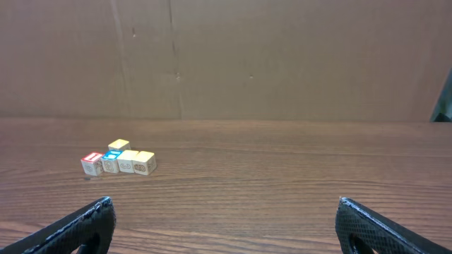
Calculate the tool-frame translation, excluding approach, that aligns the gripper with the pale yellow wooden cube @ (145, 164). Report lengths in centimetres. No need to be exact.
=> To center the pale yellow wooden cube @ (145, 164) on the tool axis, the gripper moves 14 cm to the left and 16 cm down.
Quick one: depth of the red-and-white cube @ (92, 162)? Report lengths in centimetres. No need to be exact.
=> Estimated at 41 cm.
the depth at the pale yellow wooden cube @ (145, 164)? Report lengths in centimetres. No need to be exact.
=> The camera is 41 cm from the pale yellow wooden cube @ (145, 164).
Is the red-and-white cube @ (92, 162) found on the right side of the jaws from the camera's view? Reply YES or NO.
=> NO
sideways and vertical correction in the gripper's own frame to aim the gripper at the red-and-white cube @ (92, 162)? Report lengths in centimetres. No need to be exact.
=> The sideways and vertical offset from the gripper's axis to the red-and-white cube @ (92, 162) is 24 cm to the left and 16 cm down.
